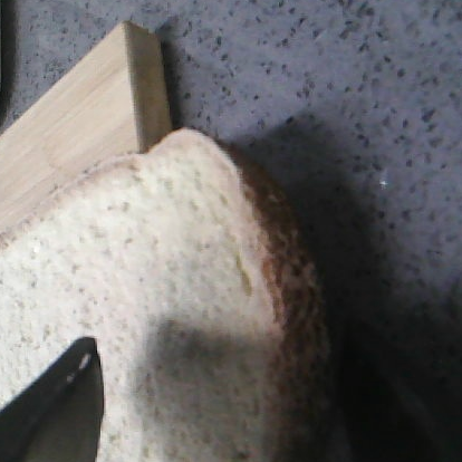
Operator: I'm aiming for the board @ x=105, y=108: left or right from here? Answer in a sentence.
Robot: In this image, the board @ x=105, y=108 sits on the gripper's left.
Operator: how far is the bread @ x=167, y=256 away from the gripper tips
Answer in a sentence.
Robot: The bread @ x=167, y=256 sits 3.1 cm from the gripper's fingertips.
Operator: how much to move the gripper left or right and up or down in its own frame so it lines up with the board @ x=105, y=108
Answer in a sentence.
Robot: The sideways and vertical offset from the gripper's axis to the board @ x=105, y=108 is 4.2 cm left and 4.0 cm up.
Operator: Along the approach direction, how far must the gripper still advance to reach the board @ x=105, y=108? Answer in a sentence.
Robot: Measured along the approach axis, the fingertips are short of the board @ x=105, y=108 by 9.5 cm.
